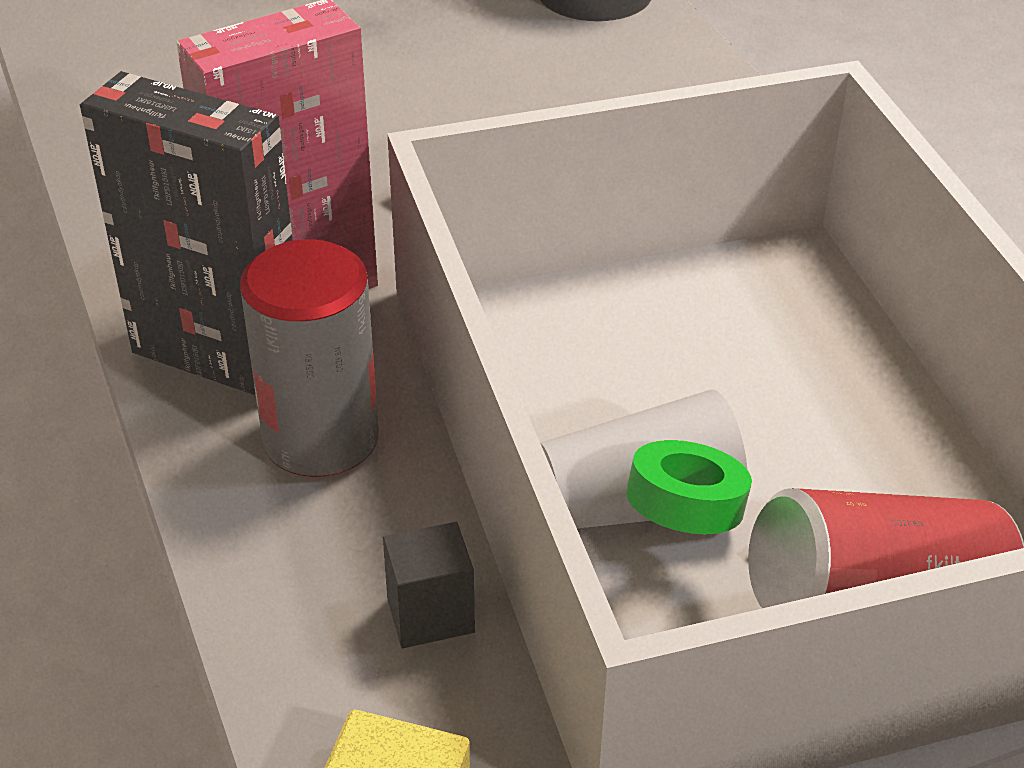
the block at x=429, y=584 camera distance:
762 mm
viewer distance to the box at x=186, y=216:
852 mm
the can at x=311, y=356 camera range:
812 mm
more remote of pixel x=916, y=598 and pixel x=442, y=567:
pixel x=442, y=567
